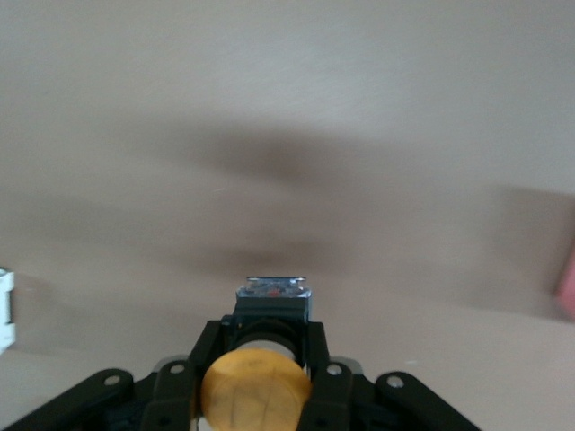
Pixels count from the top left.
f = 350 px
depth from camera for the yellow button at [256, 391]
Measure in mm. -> 115
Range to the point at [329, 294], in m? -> 0.304
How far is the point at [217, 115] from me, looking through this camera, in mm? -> 264
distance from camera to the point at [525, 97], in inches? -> 10.3
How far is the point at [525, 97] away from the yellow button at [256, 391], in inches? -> 11.1
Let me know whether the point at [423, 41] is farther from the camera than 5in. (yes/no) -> yes
